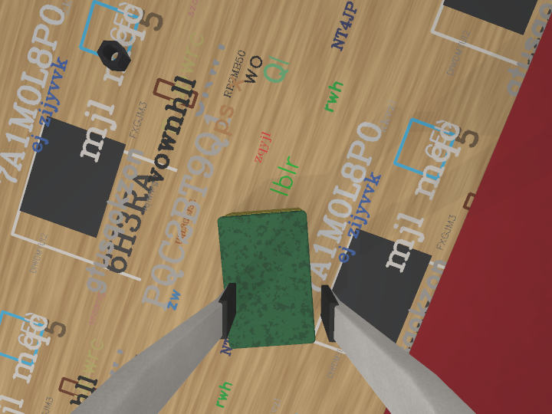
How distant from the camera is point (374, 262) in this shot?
0.676ft

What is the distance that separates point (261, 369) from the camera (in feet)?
0.700

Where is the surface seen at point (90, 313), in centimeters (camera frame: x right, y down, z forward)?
(-17.3, 9.9, 21.1)

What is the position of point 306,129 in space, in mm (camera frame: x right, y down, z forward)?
(27, -68, 199)

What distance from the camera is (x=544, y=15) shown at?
0.630ft

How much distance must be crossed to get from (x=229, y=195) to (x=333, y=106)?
0.121m

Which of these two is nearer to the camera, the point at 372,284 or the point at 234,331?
the point at 234,331

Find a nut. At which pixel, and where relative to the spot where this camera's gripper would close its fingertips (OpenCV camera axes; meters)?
(108,54), offset (-0.144, -0.197, 0.030)

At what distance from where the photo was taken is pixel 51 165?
0.667 feet

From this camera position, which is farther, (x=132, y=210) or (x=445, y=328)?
(x=445, y=328)

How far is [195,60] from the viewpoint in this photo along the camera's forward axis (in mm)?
197

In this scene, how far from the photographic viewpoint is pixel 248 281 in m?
0.168

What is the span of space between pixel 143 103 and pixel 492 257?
4.257ft

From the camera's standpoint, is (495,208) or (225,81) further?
(495,208)

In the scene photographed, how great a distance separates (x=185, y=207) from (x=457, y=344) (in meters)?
1.289

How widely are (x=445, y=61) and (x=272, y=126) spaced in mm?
158

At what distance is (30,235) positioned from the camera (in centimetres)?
20.7

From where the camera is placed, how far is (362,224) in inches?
8.04

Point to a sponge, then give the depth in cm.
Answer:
(268, 277), 16.8 cm
